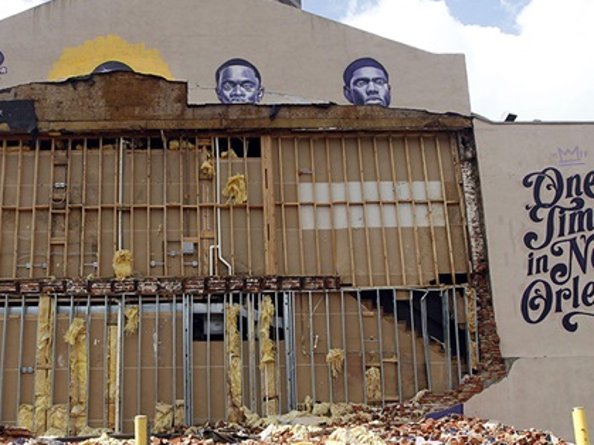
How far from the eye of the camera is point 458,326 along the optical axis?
16870mm

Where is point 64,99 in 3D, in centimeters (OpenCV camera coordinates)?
(-537, -284, 1698)

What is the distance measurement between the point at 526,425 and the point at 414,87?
11.2 metres

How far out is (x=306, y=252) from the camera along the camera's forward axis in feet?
56.1

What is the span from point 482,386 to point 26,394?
9.60 meters

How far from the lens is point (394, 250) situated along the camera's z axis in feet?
56.9

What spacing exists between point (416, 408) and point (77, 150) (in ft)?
31.0

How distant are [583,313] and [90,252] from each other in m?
10.8

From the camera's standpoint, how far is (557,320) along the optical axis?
16.9m

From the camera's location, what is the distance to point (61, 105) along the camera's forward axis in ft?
55.6

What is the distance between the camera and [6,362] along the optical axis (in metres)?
15.4

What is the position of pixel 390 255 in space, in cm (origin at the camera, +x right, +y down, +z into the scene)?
(206, 75, 1725)

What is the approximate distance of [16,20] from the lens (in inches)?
829

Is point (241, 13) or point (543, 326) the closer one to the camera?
point (543, 326)

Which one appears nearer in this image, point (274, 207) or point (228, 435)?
point (228, 435)

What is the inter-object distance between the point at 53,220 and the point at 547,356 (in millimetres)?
11179

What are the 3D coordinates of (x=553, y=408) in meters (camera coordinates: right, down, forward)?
(5.29, 3.89, 16.41)

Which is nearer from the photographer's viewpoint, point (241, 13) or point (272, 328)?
point (272, 328)

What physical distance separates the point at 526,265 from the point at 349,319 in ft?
13.3

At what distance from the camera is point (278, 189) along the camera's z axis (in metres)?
17.4

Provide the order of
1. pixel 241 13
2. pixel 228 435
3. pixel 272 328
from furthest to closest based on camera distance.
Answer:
pixel 241 13 → pixel 272 328 → pixel 228 435

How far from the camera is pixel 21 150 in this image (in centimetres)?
1691

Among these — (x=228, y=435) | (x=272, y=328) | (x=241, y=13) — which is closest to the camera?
(x=228, y=435)
